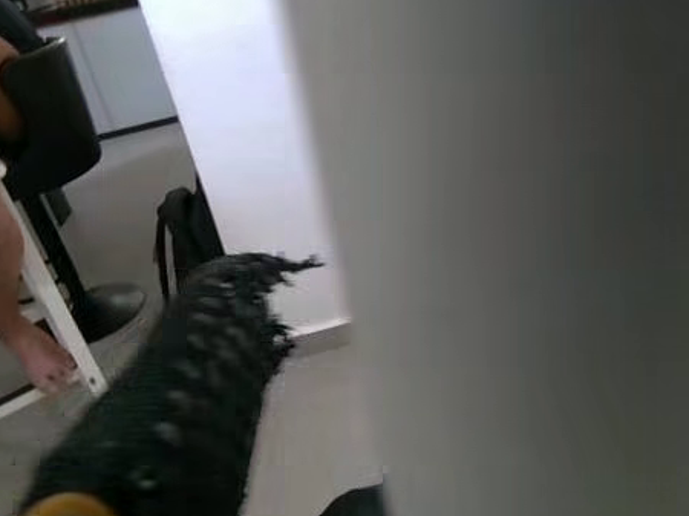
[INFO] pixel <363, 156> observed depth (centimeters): 7.6
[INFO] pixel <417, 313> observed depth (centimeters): 7.8
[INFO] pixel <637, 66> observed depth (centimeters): 7.8
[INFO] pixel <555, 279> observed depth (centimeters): 9.0
